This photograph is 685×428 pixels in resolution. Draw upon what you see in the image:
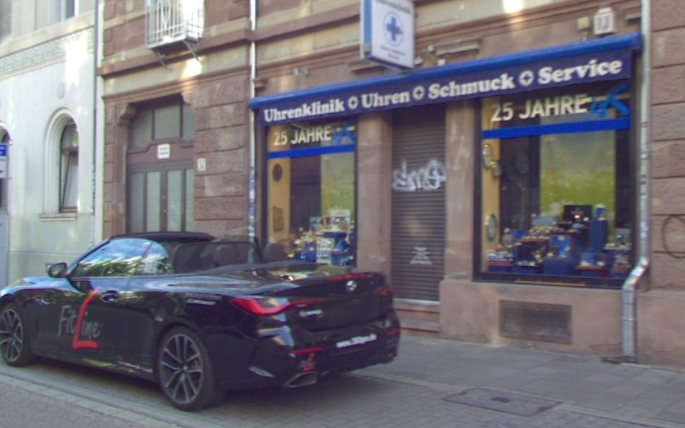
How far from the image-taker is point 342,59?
1007cm

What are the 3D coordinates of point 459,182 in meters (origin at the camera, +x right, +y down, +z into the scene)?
(1.39, -0.36, 8.82)

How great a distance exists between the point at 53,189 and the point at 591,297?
11.9 m

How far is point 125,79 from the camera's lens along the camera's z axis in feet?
43.6

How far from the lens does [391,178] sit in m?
9.69

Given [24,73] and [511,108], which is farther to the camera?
[24,73]

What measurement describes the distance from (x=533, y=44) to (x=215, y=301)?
15.8 ft

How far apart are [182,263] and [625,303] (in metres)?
4.34

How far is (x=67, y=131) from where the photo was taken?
15962 millimetres

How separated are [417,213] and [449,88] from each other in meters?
1.65

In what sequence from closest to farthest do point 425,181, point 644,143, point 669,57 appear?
point 669,57 → point 644,143 → point 425,181

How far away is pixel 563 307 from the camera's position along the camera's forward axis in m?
7.78

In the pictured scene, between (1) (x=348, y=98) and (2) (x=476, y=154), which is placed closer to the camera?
(2) (x=476, y=154)

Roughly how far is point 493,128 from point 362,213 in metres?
2.03

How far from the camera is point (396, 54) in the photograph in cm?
891

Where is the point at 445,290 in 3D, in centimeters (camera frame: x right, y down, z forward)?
(127, 92, 913)

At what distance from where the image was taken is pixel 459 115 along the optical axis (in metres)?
8.79

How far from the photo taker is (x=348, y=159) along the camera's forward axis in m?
10.8

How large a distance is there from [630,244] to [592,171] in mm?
1085

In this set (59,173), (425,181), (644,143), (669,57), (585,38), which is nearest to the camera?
(669,57)

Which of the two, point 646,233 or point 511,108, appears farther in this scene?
point 511,108

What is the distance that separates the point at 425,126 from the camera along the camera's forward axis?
9.40 metres

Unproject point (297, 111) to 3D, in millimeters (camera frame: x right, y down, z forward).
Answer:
(-631, -1403, 10376)
